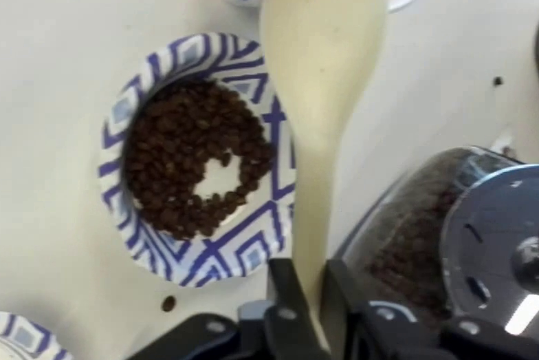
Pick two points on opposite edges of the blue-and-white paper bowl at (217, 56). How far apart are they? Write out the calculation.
True span ≈ 14.2 cm
Edges: (168, 45), (222, 278)
Apparent span = √((222 − 168)² + (278 − 45)²) = 239 px
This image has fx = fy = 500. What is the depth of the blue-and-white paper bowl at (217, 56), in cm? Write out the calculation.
Depth = focal length × true span / apparent span = 500 × 14.2 / 239 = 29.7 cm
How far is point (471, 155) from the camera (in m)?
0.358
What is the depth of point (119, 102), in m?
0.262
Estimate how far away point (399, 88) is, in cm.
40.7
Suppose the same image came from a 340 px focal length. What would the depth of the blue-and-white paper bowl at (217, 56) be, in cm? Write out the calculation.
Depth = focal length × true span / apparent span = 340 × 14.2 / 239 = 20.2 cm
